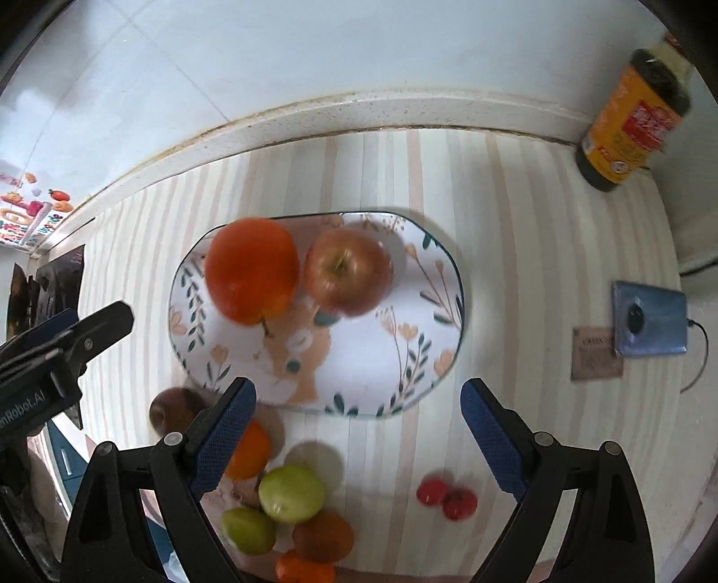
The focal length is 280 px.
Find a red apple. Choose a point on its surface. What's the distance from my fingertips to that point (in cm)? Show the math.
Where the fingertips would meet: pixel (360, 381), depth ~ 12.9 cm
Red apple: pixel (348, 266), depth ~ 16.8 cm
Ahead = object depth - fingertip depth = 16.8 - 12.9 = 3.9 cm
Right of the fingertips ~ -0.7 cm
Down from the fingertips ~ -6.0 cm
Straight-line distance = sqrt(ahead**2 + right**2 + down**2) = sqrt(3.9**2 + (-0.7)**2 + (-6.0)**2) = 7.2 cm
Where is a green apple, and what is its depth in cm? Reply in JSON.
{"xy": [290, 493], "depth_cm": 17.1}
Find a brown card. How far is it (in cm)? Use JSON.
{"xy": [594, 347], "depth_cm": 18.3}
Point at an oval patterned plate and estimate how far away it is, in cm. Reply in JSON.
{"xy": [375, 363], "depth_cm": 21.5}
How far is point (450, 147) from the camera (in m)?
0.232
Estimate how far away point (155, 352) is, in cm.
27.6
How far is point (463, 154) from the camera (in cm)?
22.8
